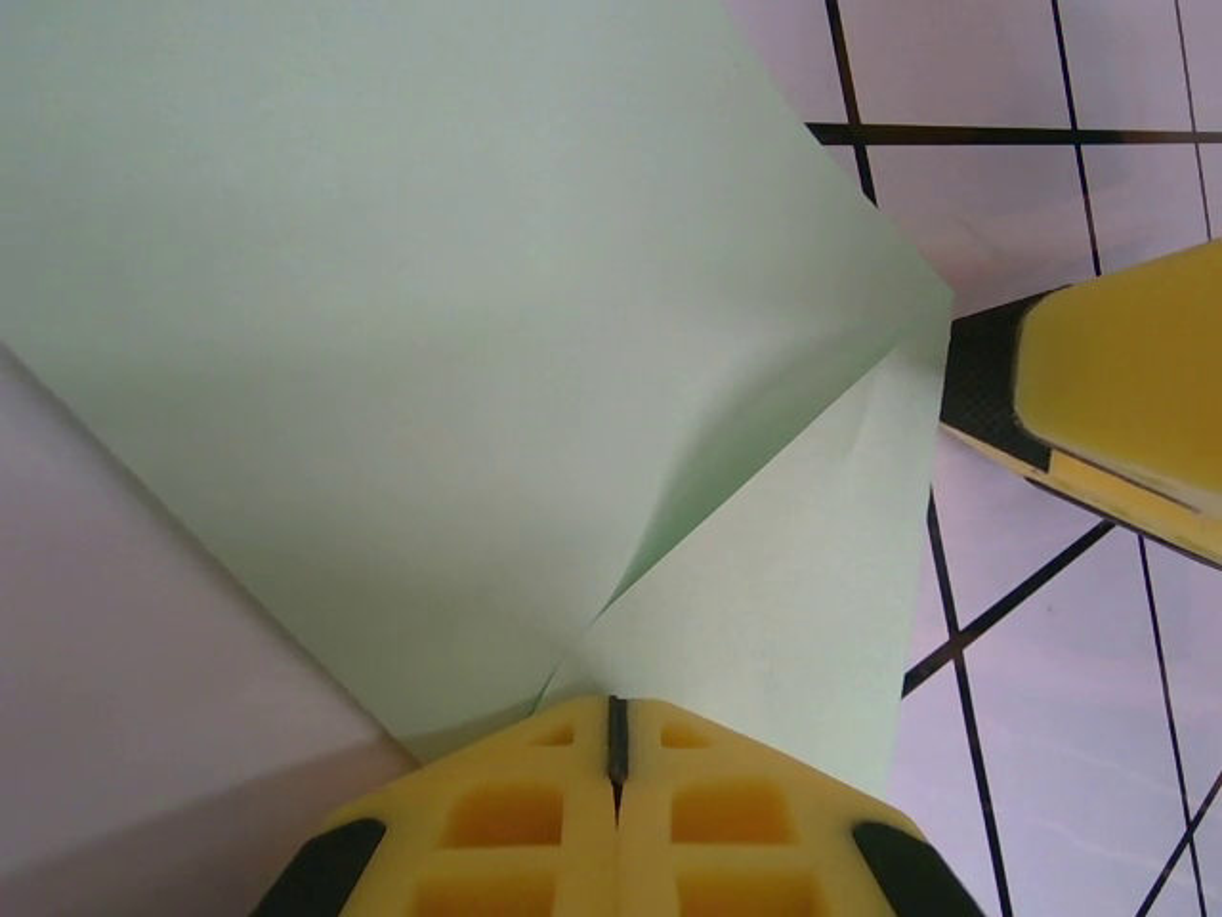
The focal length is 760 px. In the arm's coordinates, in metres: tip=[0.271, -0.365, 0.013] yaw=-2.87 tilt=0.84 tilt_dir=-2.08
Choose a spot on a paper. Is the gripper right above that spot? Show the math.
Paper: pixel (447, 300)
Going straight down, the gripper lands at: (603, 732)
Offset right in the image: about -0.023 m
Offset up in the image: about 0.051 m
Image right, in the arm's axes = (cos(yaw), sin(yaw)) = (cos(-2.87), sin(-2.87)) = (-0.963, -0.268)
Image up, in the arm's axes = (-sin(yaw), cos(yaw)) = (0.268, -0.963)
Move = offset right * image right + offset up * image up = -0.023 * (-0.963, -0.268) + 0.051 * (0.268, -0.963) = (0.036, -0.043) m
New position = tip + move = (0.271, -0.365) + (0.036, -0.043) = (0.307, -0.408) m
Length of the move = sqrt(0.036^2 + (-0.043)^2) = 0.056 m
Lined up (within 0.02 m)? 0.056 >= 0.02, so no
